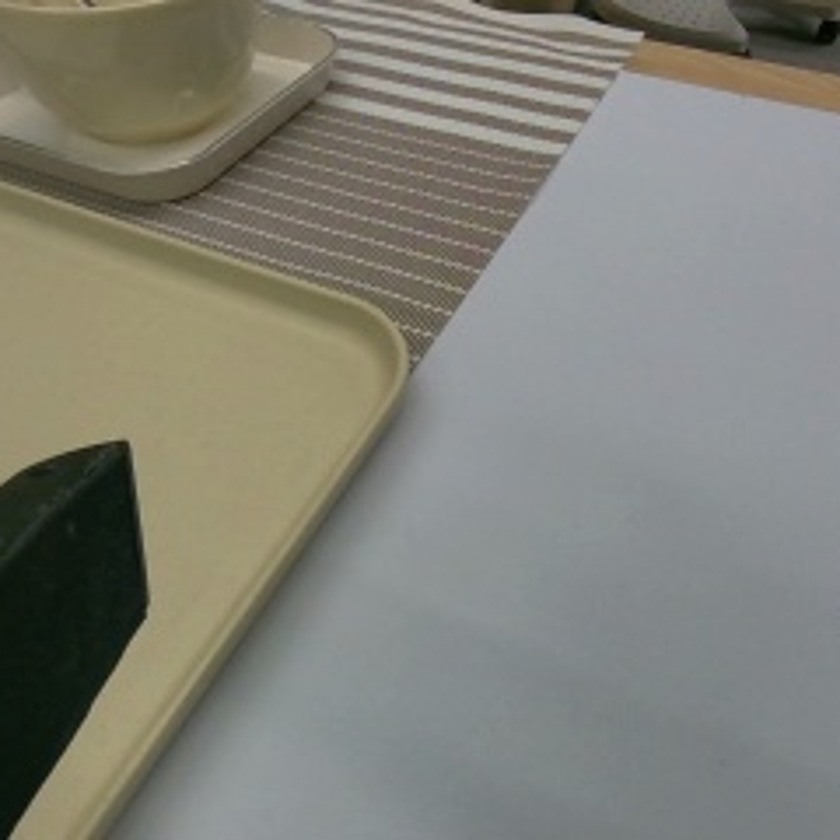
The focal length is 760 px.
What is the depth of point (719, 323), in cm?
25.8
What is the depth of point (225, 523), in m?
0.20
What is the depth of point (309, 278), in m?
0.27
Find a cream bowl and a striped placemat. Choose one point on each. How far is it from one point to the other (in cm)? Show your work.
Cream bowl: pixel (134, 64), depth ≈ 28.6 cm
Striped placemat: pixel (376, 201), depth ≈ 30.6 cm
Difference across the image ≈ 10.1 cm
Depth difference = 30.6 - 28.6 = 2.0 cm
Total distance = sqrt(difference across the image^2 + depth difference^2) = sqrt(10.1^2 + 2.0^2) = 10.3 cm
